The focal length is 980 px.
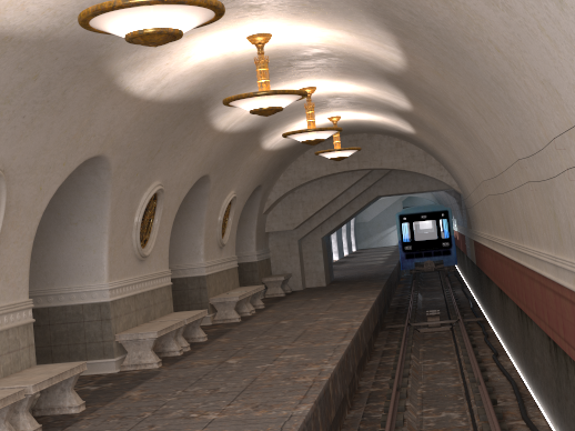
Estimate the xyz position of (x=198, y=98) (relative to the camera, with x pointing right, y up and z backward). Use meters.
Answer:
(-1.26, 1.65, -13.74)

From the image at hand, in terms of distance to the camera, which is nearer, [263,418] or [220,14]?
[220,14]

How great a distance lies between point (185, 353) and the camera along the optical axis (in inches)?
591

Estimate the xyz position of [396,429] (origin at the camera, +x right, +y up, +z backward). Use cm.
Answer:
(139, -271, -1271)

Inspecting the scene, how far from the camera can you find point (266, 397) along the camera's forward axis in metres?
10.4

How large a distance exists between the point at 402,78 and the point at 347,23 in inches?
113

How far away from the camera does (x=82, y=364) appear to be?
10696mm

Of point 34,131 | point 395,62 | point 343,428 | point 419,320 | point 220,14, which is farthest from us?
point 419,320

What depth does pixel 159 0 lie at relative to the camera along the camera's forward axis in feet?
20.4

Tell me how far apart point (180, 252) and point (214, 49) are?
8.50 meters

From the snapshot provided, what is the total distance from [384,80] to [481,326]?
1056 cm

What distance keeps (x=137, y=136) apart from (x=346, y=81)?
4.00m

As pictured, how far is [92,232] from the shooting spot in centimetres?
1359

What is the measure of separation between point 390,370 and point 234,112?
18.6 feet

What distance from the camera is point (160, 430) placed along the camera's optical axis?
9.16 m

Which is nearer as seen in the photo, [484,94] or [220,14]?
[220,14]

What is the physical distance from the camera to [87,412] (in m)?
10.5

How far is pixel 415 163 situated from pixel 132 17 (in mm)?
19612

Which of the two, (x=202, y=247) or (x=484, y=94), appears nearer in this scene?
(x=484, y=94)

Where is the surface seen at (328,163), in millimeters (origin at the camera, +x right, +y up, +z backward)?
(1061, 1359, -25801)

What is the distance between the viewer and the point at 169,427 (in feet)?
30.4

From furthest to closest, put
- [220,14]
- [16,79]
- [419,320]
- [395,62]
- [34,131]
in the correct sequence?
[419,320], [395,62], [34,131], [16,79], [220,14]

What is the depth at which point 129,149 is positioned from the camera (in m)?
13.1
